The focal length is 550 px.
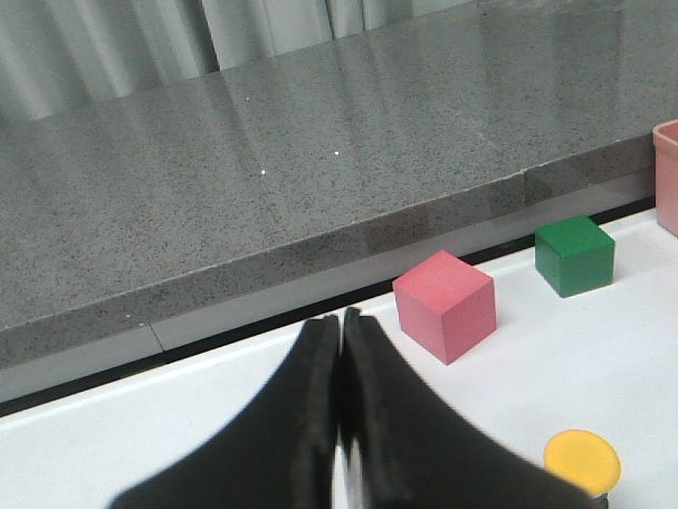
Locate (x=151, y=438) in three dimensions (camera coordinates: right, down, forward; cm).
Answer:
(-15.5, 15.1, 46.5)

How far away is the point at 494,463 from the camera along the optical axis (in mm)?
62

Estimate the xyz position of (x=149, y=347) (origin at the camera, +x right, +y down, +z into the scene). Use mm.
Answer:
(-174, 85, 513)

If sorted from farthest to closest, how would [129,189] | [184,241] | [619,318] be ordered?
1. [129,189]
2. [184,241]
3. [619,318]

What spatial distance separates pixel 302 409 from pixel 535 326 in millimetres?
434

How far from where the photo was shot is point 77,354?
0.499 meters

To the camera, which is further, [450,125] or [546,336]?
[450,125]

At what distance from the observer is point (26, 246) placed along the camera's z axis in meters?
0.571

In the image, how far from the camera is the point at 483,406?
424mm

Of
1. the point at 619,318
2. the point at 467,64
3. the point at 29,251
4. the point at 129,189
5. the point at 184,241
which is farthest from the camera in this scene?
the point at 467,64

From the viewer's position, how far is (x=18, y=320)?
46.9cm

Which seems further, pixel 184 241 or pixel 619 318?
pixel 184 241

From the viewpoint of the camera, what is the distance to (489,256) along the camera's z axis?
544 mm

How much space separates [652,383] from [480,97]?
361 mm

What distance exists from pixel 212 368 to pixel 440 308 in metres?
0.221

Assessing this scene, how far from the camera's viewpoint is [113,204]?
23.83 inches

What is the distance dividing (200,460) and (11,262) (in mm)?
574

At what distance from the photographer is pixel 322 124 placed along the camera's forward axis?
66.7 cm

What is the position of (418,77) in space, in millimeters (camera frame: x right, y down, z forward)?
(106, -236, 725)

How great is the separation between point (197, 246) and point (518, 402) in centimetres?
30.3

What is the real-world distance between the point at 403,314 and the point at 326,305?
91 mm

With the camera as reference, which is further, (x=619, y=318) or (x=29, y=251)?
(x=29, y=251)

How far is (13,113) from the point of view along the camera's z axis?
94.8 cm
